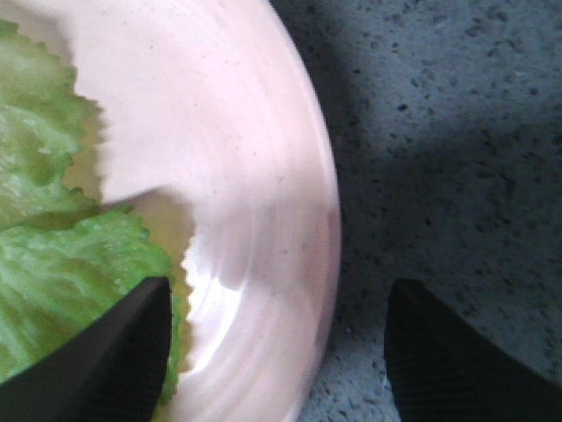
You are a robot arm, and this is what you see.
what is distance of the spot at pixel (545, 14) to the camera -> Around 0.132 m.
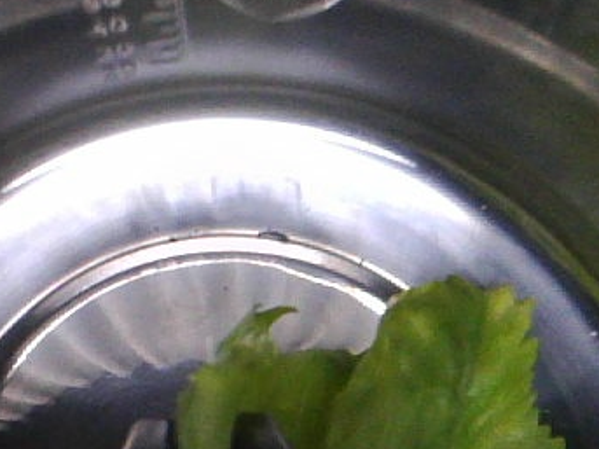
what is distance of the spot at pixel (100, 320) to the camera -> Around 0.173 m.
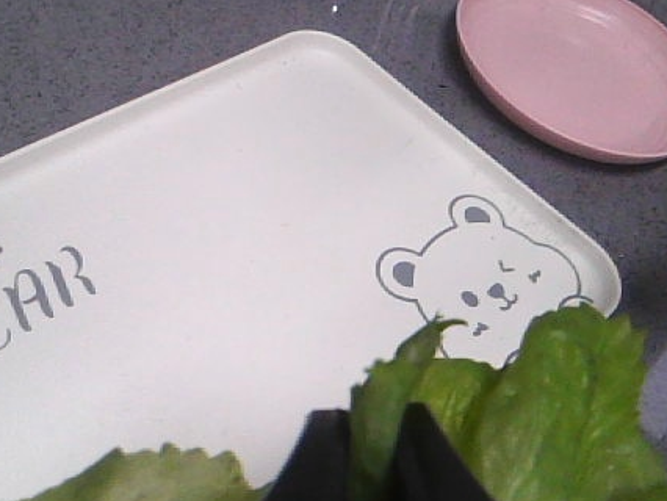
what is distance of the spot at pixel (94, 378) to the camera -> Around 0.347 m.
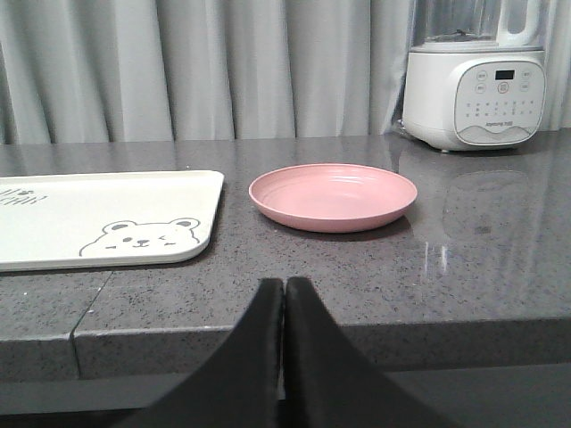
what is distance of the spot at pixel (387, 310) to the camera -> Around 0.342 m.
